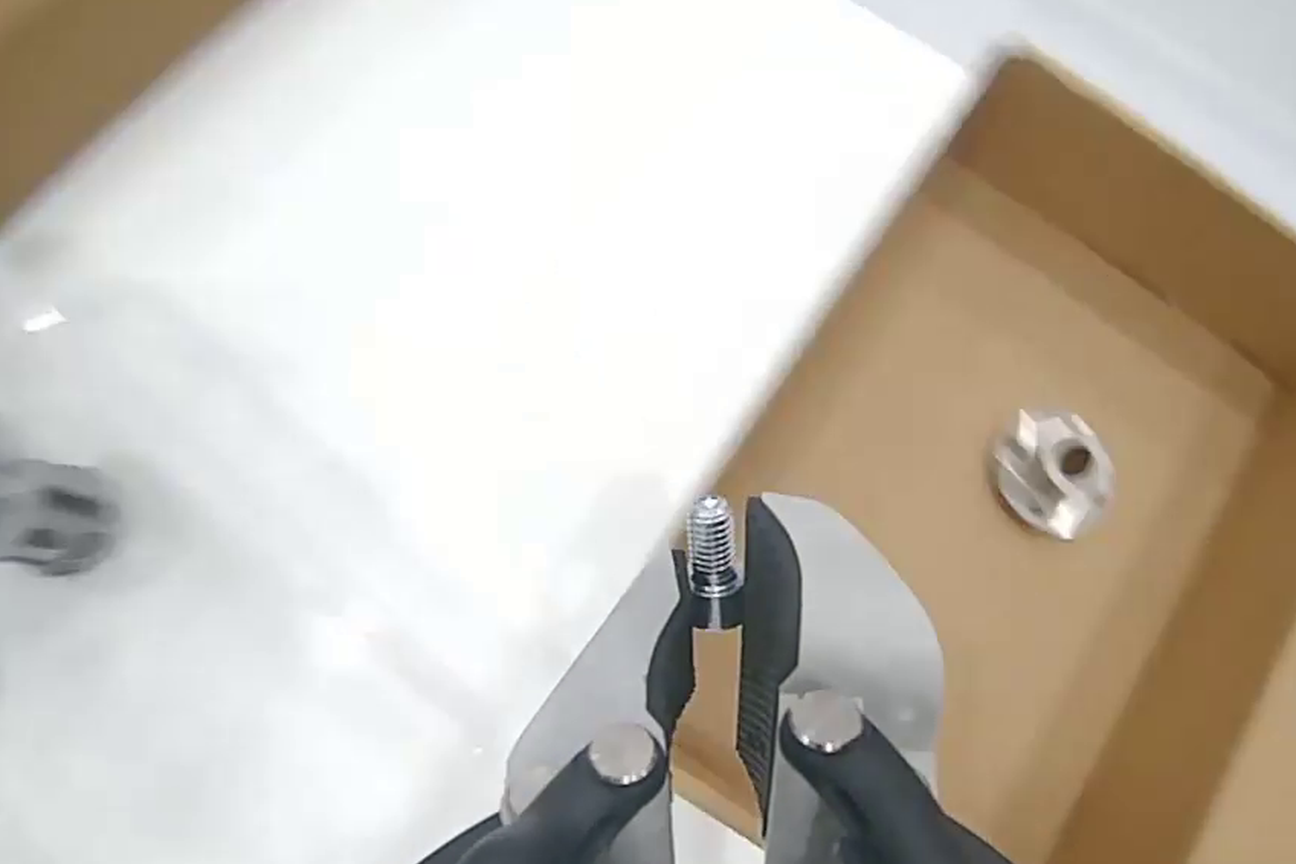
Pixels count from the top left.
I'd like to know the width of the tiny nut. [centimeters]
=> Just about 5.4 cm.
How far from the camera would you say the tiny nut is? [centimeters]
=> 31.1 cm or so.
